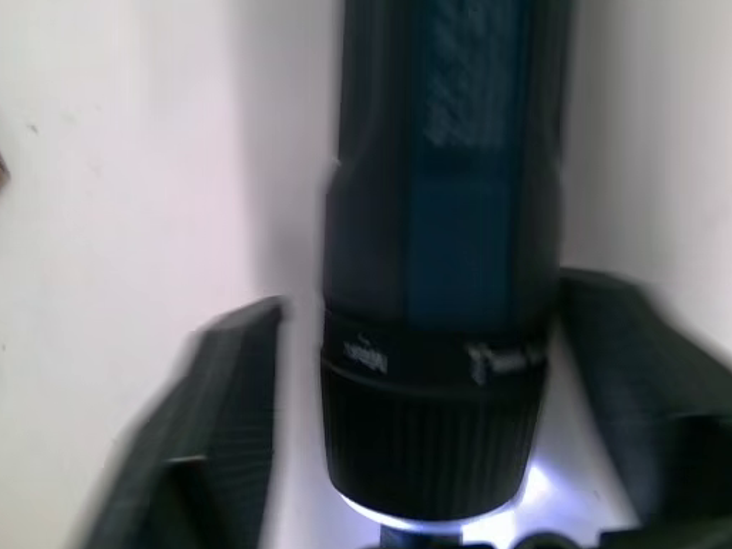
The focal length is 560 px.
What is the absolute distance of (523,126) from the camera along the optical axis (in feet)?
0.251

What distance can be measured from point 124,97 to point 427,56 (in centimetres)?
9.2

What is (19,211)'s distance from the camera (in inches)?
6.10

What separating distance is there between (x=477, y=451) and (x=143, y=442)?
0.164 feet

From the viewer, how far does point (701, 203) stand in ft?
0.319

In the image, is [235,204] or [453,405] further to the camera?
[235,204]

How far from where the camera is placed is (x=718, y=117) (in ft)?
0.310

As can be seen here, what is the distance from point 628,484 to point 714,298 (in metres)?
0.042

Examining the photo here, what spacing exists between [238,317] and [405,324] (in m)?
0.032

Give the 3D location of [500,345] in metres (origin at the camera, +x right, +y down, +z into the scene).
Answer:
(0.020, 0.011, 0.084)

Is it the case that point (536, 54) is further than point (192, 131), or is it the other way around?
point (192, 131)

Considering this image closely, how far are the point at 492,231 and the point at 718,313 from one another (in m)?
0.051

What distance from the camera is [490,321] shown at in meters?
0.083

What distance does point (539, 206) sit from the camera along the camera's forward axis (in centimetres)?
8.1

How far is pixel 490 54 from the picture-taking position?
7.3 cm

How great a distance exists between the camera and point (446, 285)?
8.1cm

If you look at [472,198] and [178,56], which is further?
[178,56]

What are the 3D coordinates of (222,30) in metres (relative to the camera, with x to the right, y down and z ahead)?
(-0.032, -0.054, 0.123)

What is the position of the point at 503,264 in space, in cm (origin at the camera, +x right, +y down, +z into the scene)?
(2.0, -0.1, 8.1)

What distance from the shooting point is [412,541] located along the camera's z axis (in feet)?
0.299
